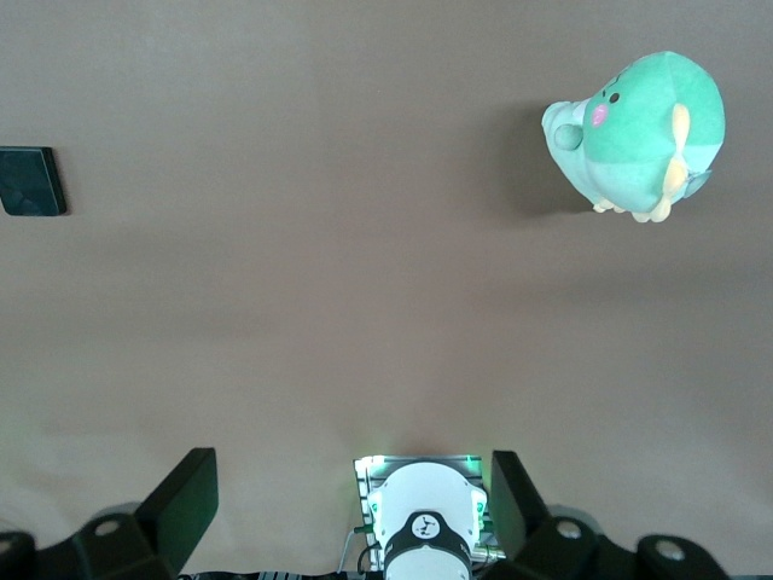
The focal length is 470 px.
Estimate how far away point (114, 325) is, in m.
0.665
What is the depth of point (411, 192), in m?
0.562
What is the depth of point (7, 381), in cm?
71.7
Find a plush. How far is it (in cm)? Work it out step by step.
Location: (637, 145)
Edges: (612, 79), (676, 202)
Size in the image = √((676 - 612)² + (202 - 79)²) = 139 px
Actual size ≈ 11.4 cm
Depth = focal length × actual size / size in the image = 470 × 11.4 / 139 = 38.5 cm
